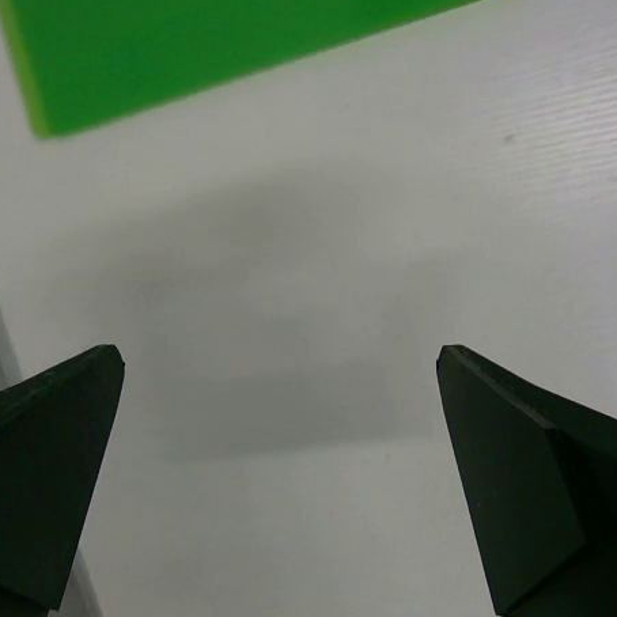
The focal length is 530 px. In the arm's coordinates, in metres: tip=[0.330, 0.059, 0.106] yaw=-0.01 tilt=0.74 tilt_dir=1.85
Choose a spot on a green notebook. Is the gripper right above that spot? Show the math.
Green notebook: pixel (112, 40)
Spot straight below the gripper: (343, 292)
Offset right in the image ≈ -0.110 m
Offset up in the image ≈ 0.119 m
Image right, in the arm's axes = (cos(yaw), sin(yaw)) = (cos(-0.01), sin(-0.01)) = (1.000, -0.010)
Image up, in the arm's axes = (-sin(yaw), cos(yaw)) = (0.010, 1.000)
Move = offset right × image right + offset up × image up = -0.110 × (1.000, -0.010) + 0.119 × (0.010, 1.000) = (-0.109, 0.120) m
New position = tip + move = (0.330, 0.059) + (-0.109, 0.120) = (0.221, 0.179) m
Length of the move = √((-0.109)² + 0.120²) = 0.162 m
Lined up (within 0.02 m)? 0.162 ≥ 0.02, so no
